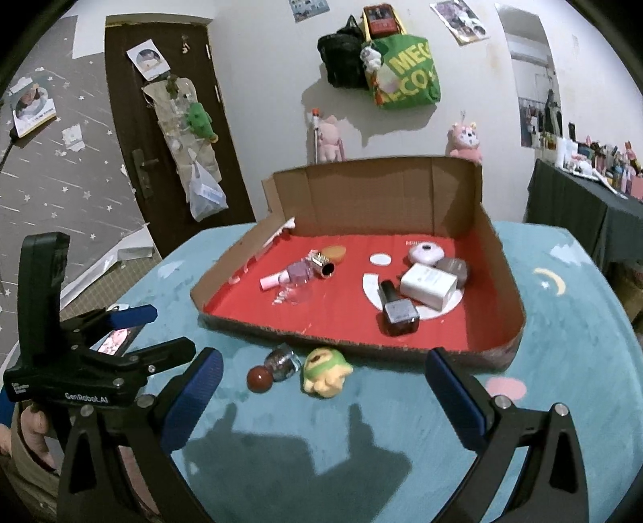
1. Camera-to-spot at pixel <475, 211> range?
31.9 centimetres
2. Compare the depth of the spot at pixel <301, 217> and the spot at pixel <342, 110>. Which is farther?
The spot at pixel <342, 110>
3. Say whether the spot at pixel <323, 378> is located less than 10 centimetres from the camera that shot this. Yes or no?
No
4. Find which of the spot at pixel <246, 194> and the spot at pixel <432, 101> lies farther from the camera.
The spot at pixel <246, 194>
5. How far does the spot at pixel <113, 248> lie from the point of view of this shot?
74.8 centimetres
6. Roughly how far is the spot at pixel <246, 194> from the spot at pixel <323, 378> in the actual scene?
165.8 centimetres
